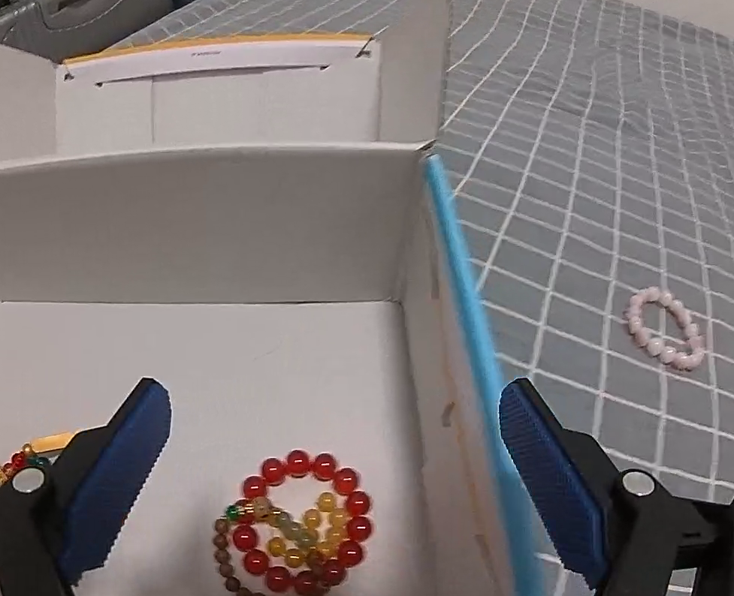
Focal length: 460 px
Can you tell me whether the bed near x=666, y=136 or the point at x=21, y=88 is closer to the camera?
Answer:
the point at x=21, y=88
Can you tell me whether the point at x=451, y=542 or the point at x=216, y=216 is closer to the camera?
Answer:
the point at x=451, y=542
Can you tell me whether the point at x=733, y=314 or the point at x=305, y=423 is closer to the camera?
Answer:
the point at x=305, y=423
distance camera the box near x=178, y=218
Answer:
236 millimeters
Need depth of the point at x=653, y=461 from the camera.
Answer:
237 millimeters
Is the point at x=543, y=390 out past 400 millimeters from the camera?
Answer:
nope
